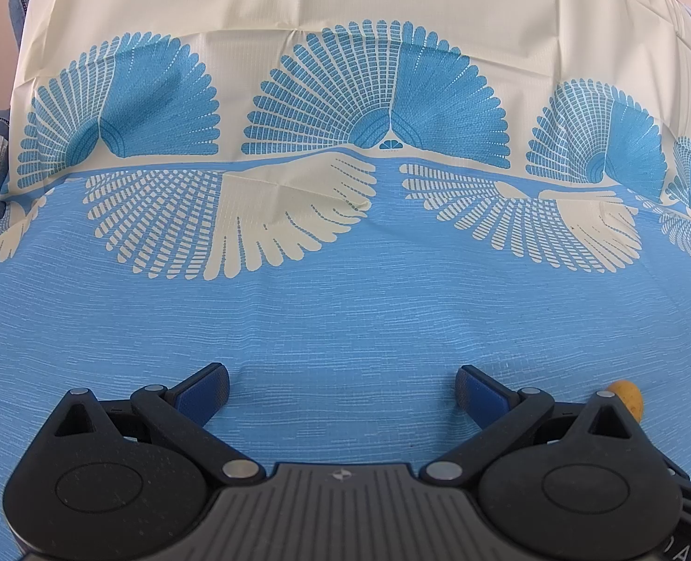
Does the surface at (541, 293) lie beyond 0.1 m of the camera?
Yes
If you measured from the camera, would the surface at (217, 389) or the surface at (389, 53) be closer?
surface at (217, 389)
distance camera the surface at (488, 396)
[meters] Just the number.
0.105
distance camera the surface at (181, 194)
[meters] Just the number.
0.234
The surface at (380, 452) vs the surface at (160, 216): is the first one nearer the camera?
Yes
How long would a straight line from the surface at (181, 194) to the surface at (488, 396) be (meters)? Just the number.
0.237
